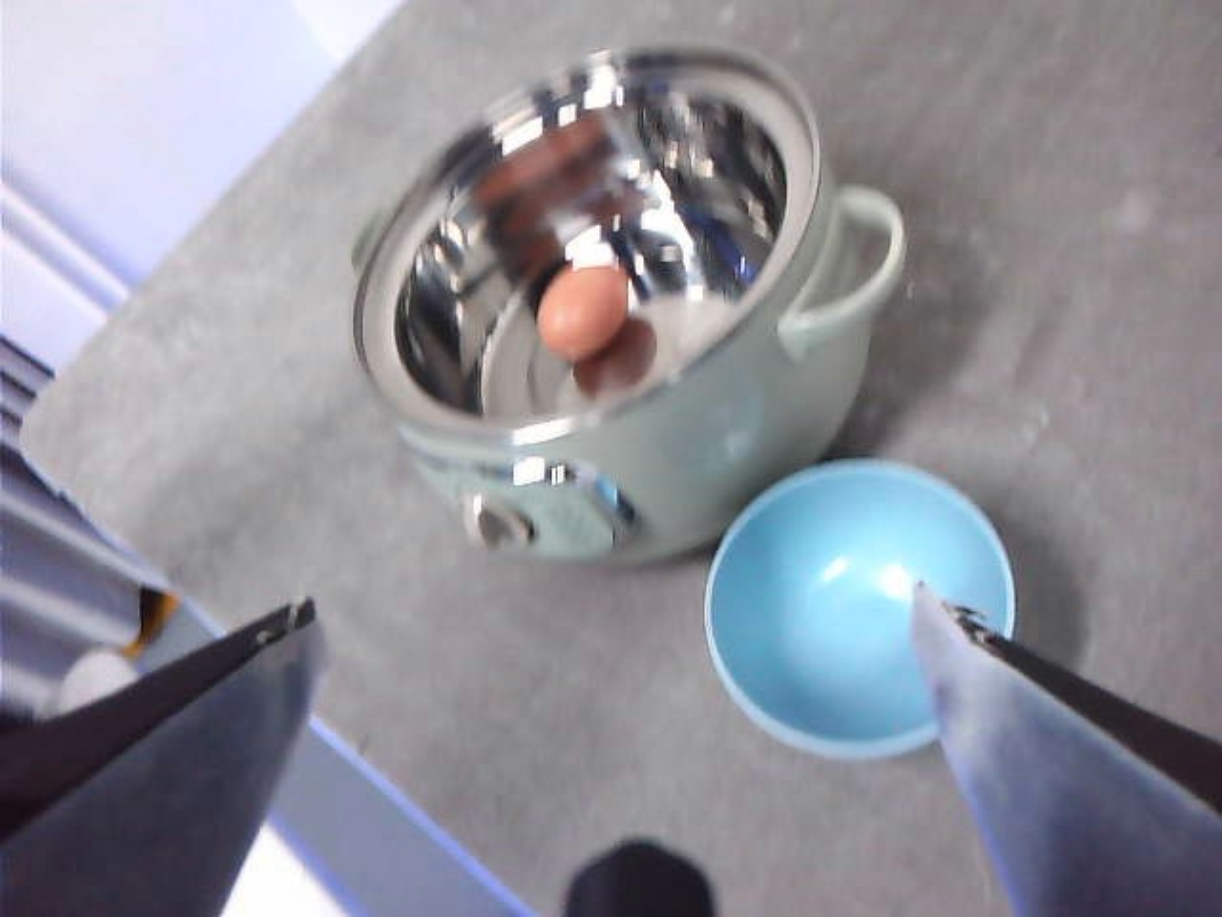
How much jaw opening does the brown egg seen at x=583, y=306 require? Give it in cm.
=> about 4.8 cm
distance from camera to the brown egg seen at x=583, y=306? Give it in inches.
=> about 17.6 in
